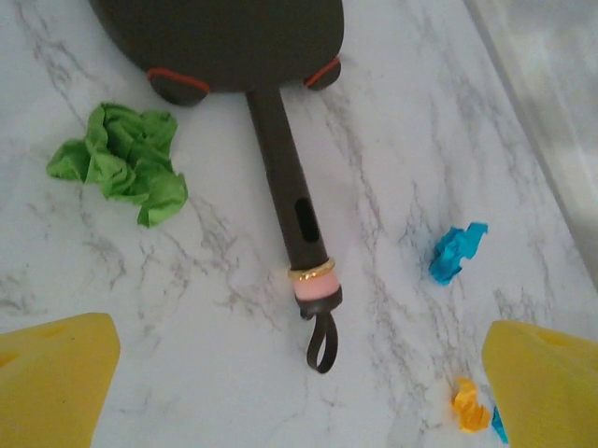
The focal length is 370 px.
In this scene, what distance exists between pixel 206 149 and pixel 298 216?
0.065 meters

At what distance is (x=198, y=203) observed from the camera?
8.05 inches

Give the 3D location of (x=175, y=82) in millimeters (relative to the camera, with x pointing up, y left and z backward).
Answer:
(70, 61, -182)

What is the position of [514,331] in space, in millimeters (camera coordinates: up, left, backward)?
(-26, -50, -84)

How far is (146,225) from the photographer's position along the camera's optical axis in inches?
6.94

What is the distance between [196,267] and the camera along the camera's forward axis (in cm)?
20.2

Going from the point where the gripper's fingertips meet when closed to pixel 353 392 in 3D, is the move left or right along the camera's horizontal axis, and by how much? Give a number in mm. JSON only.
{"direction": "right", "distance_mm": 39}

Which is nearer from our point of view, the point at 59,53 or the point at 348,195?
the point at 59,53

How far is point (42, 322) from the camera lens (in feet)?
0.537

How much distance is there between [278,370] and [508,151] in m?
0.329

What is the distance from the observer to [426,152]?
0.312m

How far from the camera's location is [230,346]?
21.1 centimetres

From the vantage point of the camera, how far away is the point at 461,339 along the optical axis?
1.080 feet

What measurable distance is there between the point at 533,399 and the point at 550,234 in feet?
1.419

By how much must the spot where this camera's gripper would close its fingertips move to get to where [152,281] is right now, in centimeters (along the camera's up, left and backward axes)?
(-0.1, 7.6, -9.5)

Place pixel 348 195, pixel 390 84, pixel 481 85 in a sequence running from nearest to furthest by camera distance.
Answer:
pixel 348 195, pixel 390 84, pixel 481 85

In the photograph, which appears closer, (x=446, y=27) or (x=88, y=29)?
(x=88, y=29)

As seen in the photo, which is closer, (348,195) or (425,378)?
(348,195)

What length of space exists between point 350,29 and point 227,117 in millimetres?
127

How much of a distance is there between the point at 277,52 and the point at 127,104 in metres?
0.089

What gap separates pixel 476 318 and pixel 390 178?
167mm

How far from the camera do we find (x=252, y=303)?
220 millimetres

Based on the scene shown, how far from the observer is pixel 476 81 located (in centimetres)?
35.6

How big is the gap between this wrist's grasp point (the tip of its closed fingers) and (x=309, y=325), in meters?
0.152

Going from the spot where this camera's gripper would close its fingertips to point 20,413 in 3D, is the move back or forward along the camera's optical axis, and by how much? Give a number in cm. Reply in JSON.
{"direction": "back", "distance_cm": 2.9}

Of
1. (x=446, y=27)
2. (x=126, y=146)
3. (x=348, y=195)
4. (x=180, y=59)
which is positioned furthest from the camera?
(x=446, y=27)

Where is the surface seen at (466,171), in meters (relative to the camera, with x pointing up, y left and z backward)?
(0.048, -0.159, -0.342)
